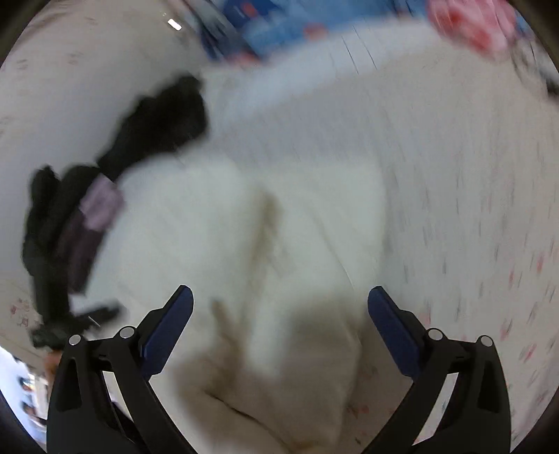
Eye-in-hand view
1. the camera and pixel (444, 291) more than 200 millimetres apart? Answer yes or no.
no
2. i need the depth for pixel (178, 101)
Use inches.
24.0 inches
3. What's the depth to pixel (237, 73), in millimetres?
739 millimetres
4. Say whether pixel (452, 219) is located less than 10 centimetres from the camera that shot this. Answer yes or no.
no
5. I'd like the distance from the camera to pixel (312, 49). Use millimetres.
554 millimetres
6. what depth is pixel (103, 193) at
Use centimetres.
43.5 centimetres
